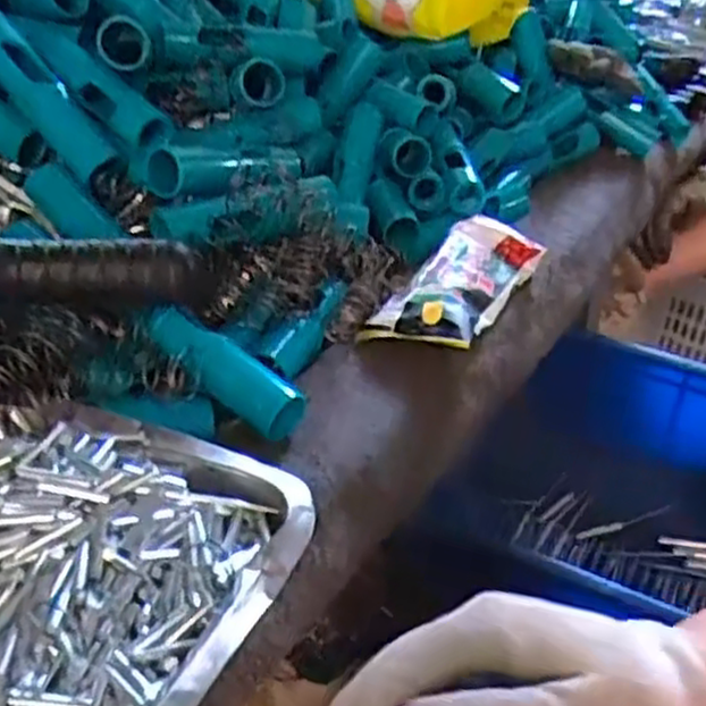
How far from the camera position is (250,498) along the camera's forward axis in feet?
1.208

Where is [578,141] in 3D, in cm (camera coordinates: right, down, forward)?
(21.6, -20.2, 79.6)

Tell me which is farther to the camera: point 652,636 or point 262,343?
point 262,343

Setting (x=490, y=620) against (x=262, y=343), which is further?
(x=262, y=343)

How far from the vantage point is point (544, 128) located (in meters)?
0.769

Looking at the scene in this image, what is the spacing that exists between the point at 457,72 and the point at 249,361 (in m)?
0.441

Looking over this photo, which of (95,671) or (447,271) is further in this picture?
(447,271)

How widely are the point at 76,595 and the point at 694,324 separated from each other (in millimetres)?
1231

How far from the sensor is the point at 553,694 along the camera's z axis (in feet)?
0.720

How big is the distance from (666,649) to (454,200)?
1.510ft

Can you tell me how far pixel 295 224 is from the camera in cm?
50.7

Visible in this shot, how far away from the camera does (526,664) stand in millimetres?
229

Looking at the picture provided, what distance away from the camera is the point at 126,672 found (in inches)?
11.64

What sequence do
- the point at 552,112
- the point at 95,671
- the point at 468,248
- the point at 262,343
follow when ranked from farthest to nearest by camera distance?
the point at 552,112 → the point at 468,248 → the point at 262,343 → the point at 95,671

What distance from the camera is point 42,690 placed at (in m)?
0.281

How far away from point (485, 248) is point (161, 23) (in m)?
0.277

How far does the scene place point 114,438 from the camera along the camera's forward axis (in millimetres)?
381

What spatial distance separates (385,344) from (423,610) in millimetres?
575

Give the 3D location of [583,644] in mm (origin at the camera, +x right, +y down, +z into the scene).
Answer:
(68, 86, 236)

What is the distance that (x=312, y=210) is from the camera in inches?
19.83

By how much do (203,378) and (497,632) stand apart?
0.248 metres

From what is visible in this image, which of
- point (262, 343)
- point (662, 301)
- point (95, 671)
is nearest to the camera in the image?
point (95, 671)

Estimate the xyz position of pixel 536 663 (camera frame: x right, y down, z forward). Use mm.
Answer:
(53, 89, 229)
